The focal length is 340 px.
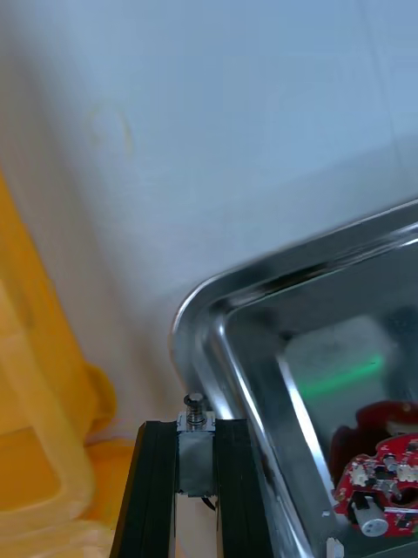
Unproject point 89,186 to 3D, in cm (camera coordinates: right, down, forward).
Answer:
(-6.3, -4.8, 19.2)

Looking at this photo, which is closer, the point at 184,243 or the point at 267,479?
the point at 184,243

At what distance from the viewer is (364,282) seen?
197 millimetres

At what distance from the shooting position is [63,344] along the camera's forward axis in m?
0.181

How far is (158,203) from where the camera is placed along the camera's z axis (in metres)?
0.193

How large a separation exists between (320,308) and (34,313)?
0.152m

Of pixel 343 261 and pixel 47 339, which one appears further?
pixel 343 261

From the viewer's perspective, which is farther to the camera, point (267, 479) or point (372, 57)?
point (267, 479)

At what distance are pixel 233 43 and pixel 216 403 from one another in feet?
0.633

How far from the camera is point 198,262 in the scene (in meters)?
0.199

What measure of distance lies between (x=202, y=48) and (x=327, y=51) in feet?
0.214

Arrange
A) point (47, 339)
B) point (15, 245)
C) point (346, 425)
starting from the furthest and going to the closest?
point (346, 425) → point (15, 245) → point (47, 339)

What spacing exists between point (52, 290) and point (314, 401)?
17.4 centimetres

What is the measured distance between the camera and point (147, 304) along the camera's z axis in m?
0.205

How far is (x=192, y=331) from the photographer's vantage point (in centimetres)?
17.8

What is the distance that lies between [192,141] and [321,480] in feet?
0.749

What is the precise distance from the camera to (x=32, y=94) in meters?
0.184

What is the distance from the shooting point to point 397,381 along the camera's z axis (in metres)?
0.209

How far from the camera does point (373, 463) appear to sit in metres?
0.204

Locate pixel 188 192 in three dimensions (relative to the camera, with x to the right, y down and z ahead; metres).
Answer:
(-0.007, -0.044, 0.192)

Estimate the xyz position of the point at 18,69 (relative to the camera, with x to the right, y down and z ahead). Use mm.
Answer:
(-98, -108, 181)

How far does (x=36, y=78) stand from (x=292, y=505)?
30.4cm

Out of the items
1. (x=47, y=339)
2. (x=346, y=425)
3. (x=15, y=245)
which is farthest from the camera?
(x=346, y=425)
